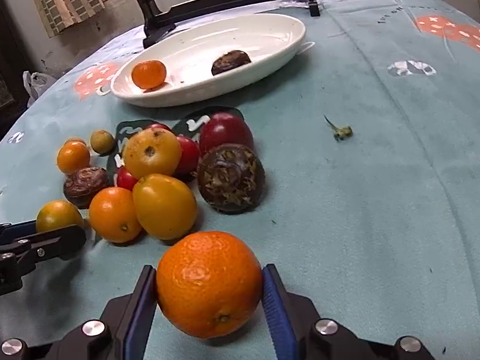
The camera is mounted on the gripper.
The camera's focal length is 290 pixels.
Prompt: Quick one: in the image, is the small green scrap right of the dark wrinkled fruit located at (229, 175) or left of it?
A) right
B) left
Response: A) right

Prompt: what's the camera-frame offset from the small green scrap located at (339, 132) to the white plate located at (271, 38) (left/right, up/down, forward/back)?
A) left 9 millimeters, down 173 millimeters, forward 160 millimeters
B) left 9 millimeters, up 173 millimeters, forward 160 millimeters
Response: B) left 9 millimeters, up 173 millimeters, forward 160 millimeters

Prompt: Would the dark wrinkled fruit located at (229, 175) be narrow enough for fingers opened to 19 millimeters?
A) Yes
B) No
Response: B) No

Prompt: The white plate located at (271, 38) stays where it is. Does the dark wrinkled fruit located at (229, 175) need to move up or down in the image to get there?
A) up
B) down
Response: A) up

